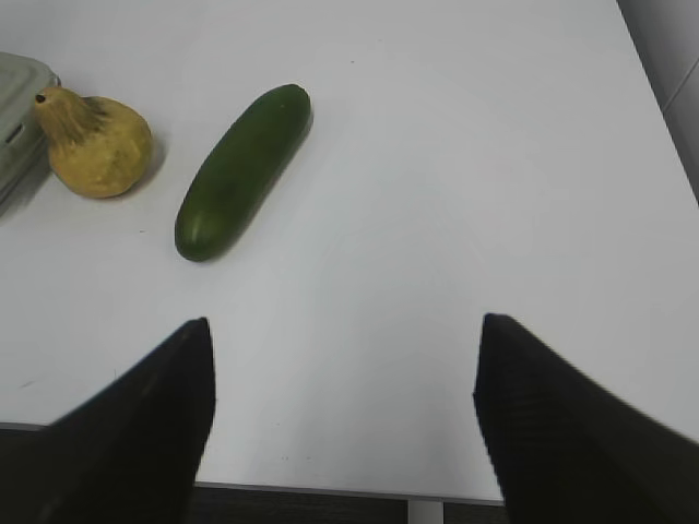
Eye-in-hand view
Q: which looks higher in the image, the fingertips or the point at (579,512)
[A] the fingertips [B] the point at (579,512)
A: A
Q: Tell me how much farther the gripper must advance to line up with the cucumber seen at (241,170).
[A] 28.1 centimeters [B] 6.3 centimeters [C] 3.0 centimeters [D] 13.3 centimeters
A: A
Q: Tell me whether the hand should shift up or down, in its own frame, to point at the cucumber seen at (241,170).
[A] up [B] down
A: B
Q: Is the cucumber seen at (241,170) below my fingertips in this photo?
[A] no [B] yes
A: A
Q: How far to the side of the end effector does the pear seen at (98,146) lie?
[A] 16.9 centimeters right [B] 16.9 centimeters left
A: B
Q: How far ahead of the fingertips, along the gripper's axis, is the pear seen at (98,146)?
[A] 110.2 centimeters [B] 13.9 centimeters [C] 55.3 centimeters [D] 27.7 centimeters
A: D
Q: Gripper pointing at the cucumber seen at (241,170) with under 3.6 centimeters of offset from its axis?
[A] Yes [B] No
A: B
